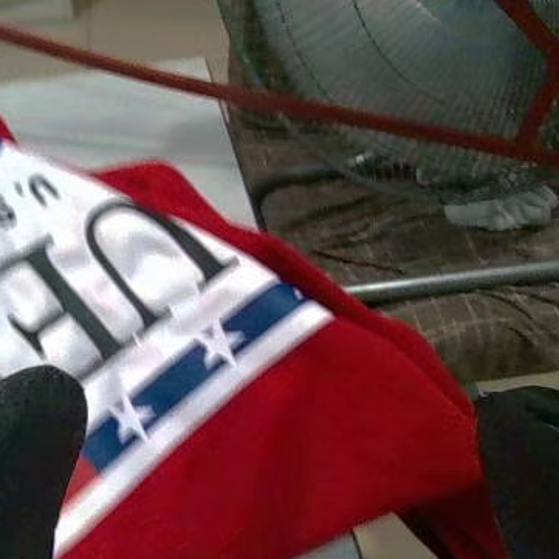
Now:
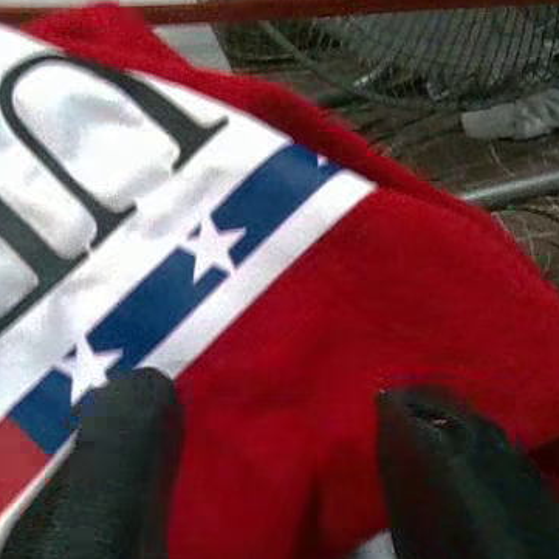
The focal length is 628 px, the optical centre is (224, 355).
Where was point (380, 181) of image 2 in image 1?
[335, 310]
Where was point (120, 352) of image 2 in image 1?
[149, 407]
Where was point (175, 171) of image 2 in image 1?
[199, 290]
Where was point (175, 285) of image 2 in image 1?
[192, 367]
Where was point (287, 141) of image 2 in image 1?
[276, 279]
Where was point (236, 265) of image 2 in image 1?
[234, 358]
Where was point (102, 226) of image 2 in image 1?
[146, 323]
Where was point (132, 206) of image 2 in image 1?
[167, 311]
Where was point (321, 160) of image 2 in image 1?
[296, 293]
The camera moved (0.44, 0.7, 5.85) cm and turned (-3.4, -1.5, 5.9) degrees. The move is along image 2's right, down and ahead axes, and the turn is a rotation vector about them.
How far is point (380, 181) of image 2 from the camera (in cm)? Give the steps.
Match in image 1: (335, 310)
Lens distortion: small
With the camera's turn undone = (335, 310) rotated by (3.4, 1.5, -5.9) degrees = (346, 260)
Parallax in y = 260 − 181 = 79 px
Pixels from centre = 260 − 355 = -95 px
Depth = (focal length × move down − pixels from centre × move ahead) ÷ parallax = (628 × 0.7 − (-95) × 5.85) ÷ 79 = (439.6 − (-555.75)) ÷ 79 = 995.35 ÷ 79 = 12.6 cm
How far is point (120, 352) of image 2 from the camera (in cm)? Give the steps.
Match in image 1: (149, 407)
Lens distortion: small
With the camera's turn undone = (149, 407) rotated by (3.4, 1.5, -5.9) degrees = (170, 376)
Parallax in x = 170 − 120 = 50 px
Pixels from centre = 170 − 224 = -54 px
Depth = (focal length × move right − pixels from centre × move ahead) ÷ parallax = (628 × 0.44 − (-54) × 5.85) ÷ 50 = (276.32 − (-315.9)) ÷ 50 = 592.22 ÷ 50 = 11.8 cm
